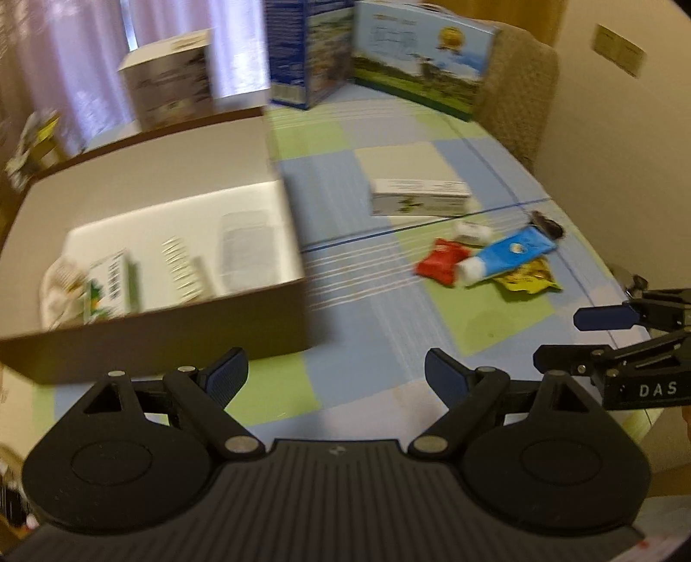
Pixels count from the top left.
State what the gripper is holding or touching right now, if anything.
Nothing; the gripper is empty.

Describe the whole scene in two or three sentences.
A black gripper reaches over a table covered with a blue, green and white checked cloth. An open bin with a few items in it stands on the left, and a small group of items, including a blue and white tube and red and yellow packets, lies on the right. Large boxes stand at the back near a curtained window.

depth of the checked tablecloth at column 388, row 311
(in centimetres) Digits only.
32.1

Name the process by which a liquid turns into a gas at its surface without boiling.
The process is called evaporation.

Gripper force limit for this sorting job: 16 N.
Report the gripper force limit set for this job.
The gripper force limit is 16 N.

Quick one: the green-and-white carton at column 110, row 287 nearer the lens than pixel column 490, row 218?
Yep

Tell me the distance from the viewpoint to pixel column 561, row 412. (in centimetres) Digits only.
6.0

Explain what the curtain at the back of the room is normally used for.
A curtain is normally used to cover a window for privacy or to block light.

How far does pixel column 116, row 108 lie from the point of view of this shot in centimetres? Digits only.
110.1

